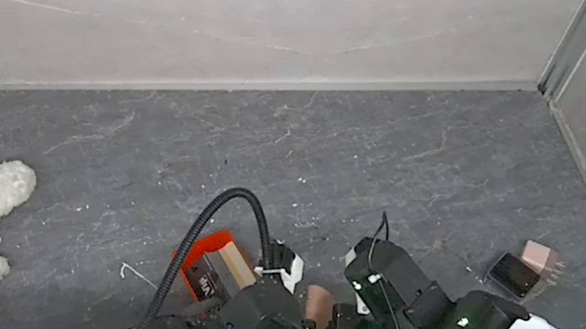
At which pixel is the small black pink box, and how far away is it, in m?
(516, 275), 0.960 m
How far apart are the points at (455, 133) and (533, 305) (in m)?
0.333
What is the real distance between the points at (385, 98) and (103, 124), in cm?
51.9
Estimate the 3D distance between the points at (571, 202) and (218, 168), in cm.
58.2
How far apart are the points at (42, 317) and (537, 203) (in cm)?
80.4
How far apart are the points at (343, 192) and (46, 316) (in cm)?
50.5
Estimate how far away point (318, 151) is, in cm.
114.4
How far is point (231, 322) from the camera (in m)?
0.624
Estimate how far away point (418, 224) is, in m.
1.046
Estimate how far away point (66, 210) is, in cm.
106.3
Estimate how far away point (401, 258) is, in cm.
64.2
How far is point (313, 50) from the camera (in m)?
1.215
